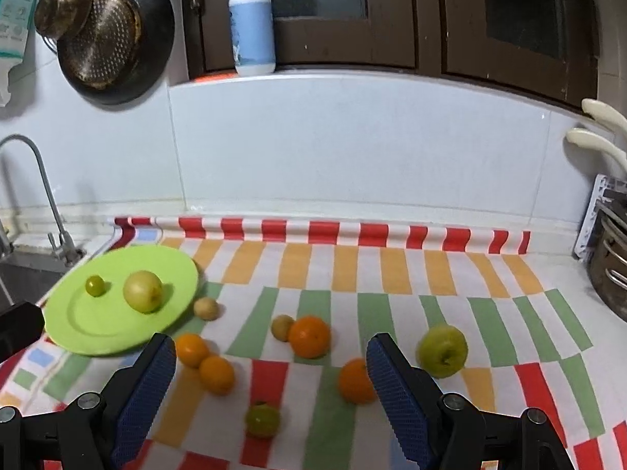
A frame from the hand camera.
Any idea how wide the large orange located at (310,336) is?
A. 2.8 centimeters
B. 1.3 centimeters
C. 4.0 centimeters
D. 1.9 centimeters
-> C
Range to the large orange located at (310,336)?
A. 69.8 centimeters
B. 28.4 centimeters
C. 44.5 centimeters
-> B
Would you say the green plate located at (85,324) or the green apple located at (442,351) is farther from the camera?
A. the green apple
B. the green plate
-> B
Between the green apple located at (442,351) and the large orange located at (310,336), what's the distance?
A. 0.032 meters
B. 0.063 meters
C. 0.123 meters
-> C
